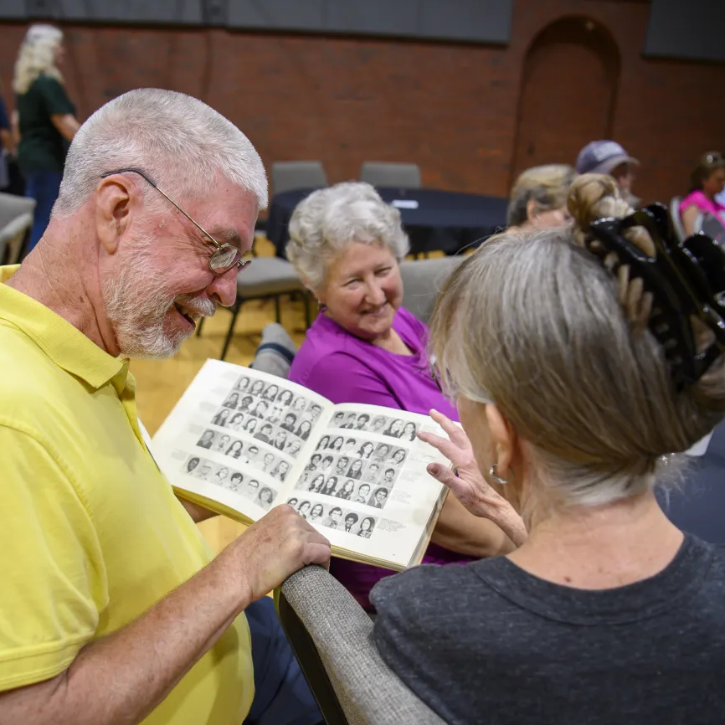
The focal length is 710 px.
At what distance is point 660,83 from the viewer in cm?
821

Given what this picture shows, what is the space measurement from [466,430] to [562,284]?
0.87ft

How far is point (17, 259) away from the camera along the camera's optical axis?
3.33 metres

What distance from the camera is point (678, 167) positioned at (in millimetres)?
8611

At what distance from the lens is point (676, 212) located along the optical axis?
541 cm

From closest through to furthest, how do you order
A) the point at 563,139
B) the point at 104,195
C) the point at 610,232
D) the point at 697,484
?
the point at 610,232 < the point at 104,195 < the point at 697,484 < the point at 563,139

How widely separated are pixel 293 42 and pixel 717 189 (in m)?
4.50

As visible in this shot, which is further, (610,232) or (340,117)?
(340,117)

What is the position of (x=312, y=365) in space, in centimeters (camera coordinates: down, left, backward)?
(1, 12, -169)

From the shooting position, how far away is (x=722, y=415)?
743 millimetres

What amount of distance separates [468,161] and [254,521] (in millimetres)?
7508

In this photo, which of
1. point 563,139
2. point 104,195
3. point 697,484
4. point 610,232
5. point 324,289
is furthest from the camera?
point 563,139

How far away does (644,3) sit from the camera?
7.87 metres

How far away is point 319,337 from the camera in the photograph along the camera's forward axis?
1.78 metres

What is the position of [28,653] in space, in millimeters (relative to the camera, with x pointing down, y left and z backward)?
(316, 363, -769)

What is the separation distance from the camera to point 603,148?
4106 millimetres

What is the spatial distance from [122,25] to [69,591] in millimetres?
7398

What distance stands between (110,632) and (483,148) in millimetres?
7900

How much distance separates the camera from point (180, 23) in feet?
23.0

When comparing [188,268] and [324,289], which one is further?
[324,289]

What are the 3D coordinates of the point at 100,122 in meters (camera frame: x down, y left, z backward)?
(-0.36, 0.39, -1.06)

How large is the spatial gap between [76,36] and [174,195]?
703 centimetres

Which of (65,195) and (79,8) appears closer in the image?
(65,195)
